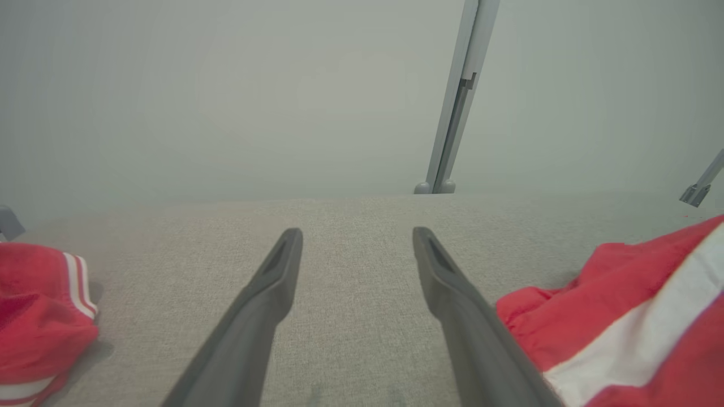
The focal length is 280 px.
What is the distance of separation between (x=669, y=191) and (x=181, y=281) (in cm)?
138.4

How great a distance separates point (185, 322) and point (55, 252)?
4.29 inches

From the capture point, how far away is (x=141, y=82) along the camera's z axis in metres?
0.485

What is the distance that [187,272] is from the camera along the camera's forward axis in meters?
0.250

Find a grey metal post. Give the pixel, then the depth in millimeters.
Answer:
(455, 96), 620 millimeters

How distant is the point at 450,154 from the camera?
70.4 cm

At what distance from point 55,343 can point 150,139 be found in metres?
0.510

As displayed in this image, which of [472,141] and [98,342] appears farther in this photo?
[472,141]

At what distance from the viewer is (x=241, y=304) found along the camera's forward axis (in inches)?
2.83

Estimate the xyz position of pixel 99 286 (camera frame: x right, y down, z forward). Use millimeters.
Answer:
(-223, 60, 231)

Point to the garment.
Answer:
(633,322)

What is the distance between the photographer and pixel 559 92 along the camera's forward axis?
0.648 m

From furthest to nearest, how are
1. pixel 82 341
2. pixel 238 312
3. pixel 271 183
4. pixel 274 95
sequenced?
pixel 271 183 > pixel 274 95 > pixel 82 341 > pixel 238 312

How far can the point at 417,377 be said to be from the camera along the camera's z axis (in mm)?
183

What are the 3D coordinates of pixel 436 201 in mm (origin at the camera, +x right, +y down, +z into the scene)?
(110, -21, 399)

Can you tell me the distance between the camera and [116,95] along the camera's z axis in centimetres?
48.7

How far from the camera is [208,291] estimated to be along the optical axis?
9.17 inches

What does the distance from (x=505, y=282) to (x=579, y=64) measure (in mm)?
661

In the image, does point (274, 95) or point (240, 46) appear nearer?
point (240, 46)
